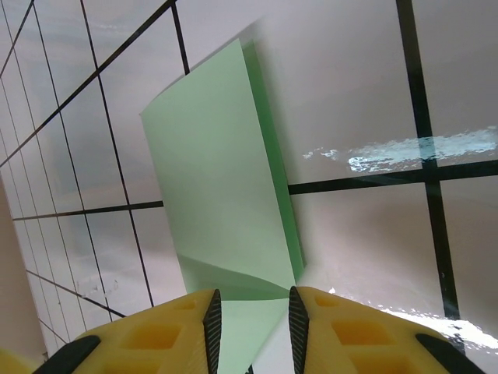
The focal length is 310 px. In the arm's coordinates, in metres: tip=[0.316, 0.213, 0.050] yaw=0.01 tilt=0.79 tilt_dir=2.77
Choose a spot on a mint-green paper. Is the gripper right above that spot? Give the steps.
Mint-green paper: at (201, 125)
Where the gripper would land: (323, 262)
Error right in the image ≈ -0.067 m
Error up in the image ≈ 0.055 m
Image right, in the arm's axes = (cos(yaw), sin(yaw)) = (cos(0.01), sin(0.01)) = (1.000, 0.010)
Image up, in the arm's axes = (-sin(yaw), cos(yaw)) = (-0.010, 1.000)
Move = error right × image right + error up × image up = -0.067 × (1.000, 0.010) + 0.055 × (-0.010, 1.000) = (-0.068, 0.054) m
New position = tip + move = (0.316, 0.213) + (-0.068, 0.054) = (0.248, 0.267) m
Length of the move = √((-0.068)² + 0.054²) = 0.087 m
Lined up (within 0.02 m)? 0.087 ≥ 0.02, so no
